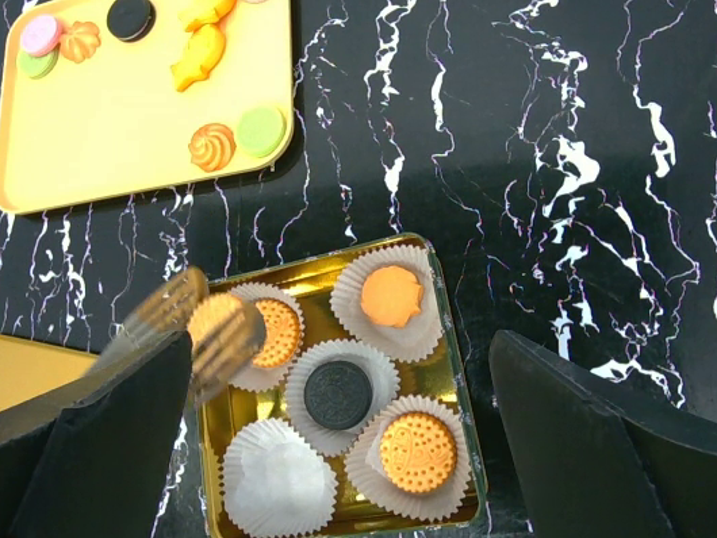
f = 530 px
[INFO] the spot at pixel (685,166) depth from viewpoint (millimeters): 341
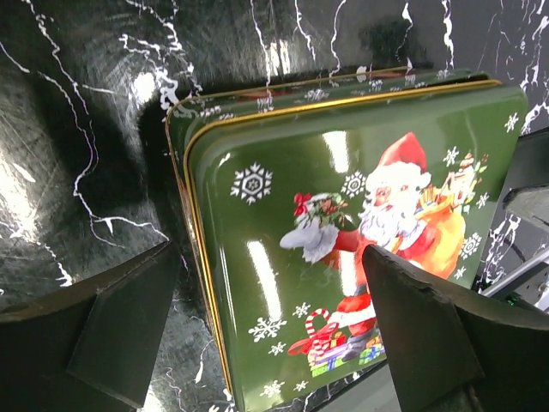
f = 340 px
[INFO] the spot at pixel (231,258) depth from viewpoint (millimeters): 127
